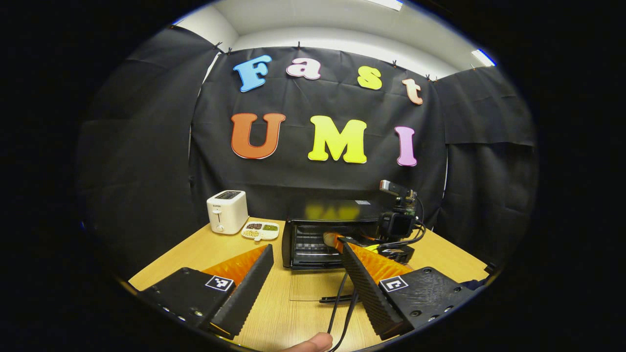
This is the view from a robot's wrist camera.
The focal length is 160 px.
Which one is less deep in the scene, the surface at (243, 182) or the surface at (291, 223)?
The surface at (291, 223)
I want to know how far the surface at (306, 272) is from the camera. [centimeters]
Roughly 36.1 cm
How far back from the lens is the surface at (324, 117)? [centimeters]
Roughly 79.2 cm
What depth would a depth sensor at the camera report for the surface at (429, 148)? [centimeters]
Roughly 83.8 cm
how far between the surface at (306, 272) and the surface at (373, 182)
[centimeters]
Roughly 66.4 cm
